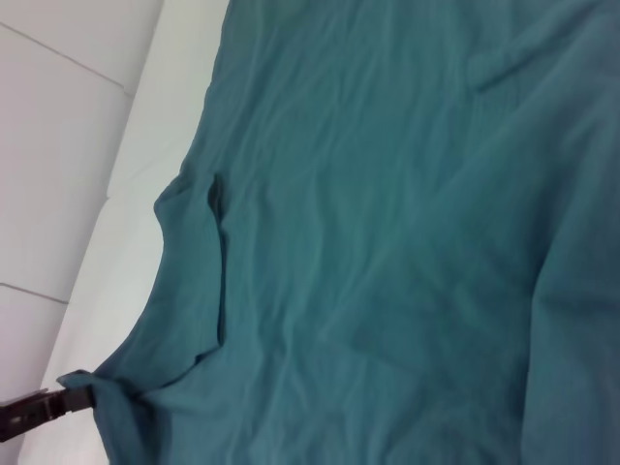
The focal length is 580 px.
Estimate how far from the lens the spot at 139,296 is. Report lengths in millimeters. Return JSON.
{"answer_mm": 638}
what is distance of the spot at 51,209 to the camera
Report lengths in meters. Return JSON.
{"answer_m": 0.934}
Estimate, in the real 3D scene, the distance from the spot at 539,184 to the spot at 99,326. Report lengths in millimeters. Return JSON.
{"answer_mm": 603}
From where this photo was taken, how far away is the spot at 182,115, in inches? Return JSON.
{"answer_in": 29.4}
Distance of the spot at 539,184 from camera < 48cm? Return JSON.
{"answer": true}
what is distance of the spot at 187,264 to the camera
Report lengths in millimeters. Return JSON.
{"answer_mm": 518}
